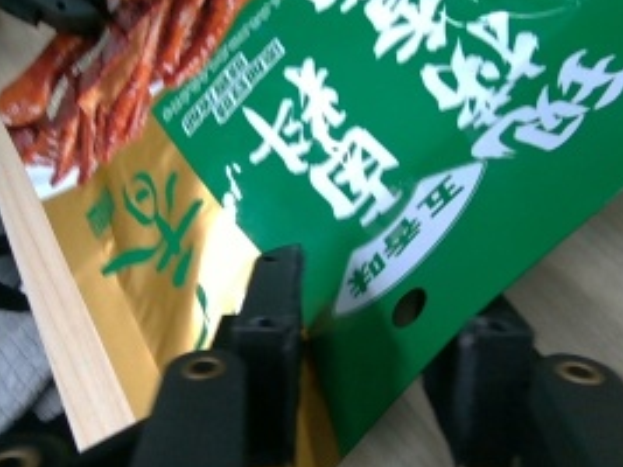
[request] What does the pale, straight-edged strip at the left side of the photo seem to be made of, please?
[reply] It seems to be made of light-coloured wood.
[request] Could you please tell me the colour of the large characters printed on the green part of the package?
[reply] White
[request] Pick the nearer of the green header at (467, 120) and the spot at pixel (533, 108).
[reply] the spot at pixel (533, 108)
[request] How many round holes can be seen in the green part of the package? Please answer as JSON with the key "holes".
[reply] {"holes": 1}
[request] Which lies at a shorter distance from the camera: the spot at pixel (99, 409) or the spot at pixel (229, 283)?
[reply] the spot at pixel (229, 283)
